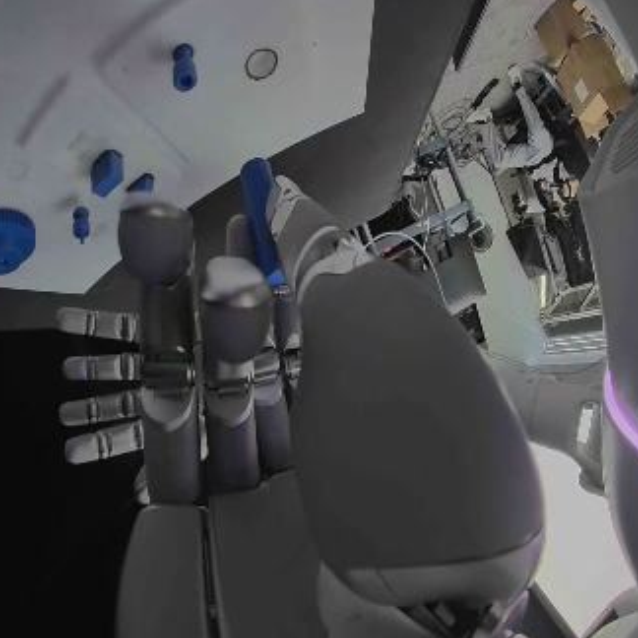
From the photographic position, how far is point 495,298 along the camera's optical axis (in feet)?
10.095

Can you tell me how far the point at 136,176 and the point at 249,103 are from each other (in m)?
0.100

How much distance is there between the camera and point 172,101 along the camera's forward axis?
133 mm

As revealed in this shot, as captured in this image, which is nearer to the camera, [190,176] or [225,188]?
[190,176]

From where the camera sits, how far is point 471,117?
206.5cm

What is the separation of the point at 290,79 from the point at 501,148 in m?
2.907

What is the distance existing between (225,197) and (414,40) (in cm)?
23.3

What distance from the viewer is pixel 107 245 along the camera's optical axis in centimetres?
22.7

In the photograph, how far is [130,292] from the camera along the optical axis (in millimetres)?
366

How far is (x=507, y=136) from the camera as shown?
2080 mm

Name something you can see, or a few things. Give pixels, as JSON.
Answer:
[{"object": "slim blue pin", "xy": [256, 219]}]

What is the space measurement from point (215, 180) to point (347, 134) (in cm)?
15.0

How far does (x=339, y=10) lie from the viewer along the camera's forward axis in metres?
0.123

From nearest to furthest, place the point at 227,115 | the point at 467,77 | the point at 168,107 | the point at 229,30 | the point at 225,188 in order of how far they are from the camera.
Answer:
the point at 229,30 < the point at 168,107 < the point at 227,115 < the point at 225,188 < the point at 467,77

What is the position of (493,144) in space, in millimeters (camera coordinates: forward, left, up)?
(2075, -1738, 1413)

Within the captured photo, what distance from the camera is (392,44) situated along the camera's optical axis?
0.548 ft

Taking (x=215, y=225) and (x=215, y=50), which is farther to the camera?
(x=215, y=225)

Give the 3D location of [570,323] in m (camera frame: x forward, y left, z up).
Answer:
(2.503, -3.281, -0.089)
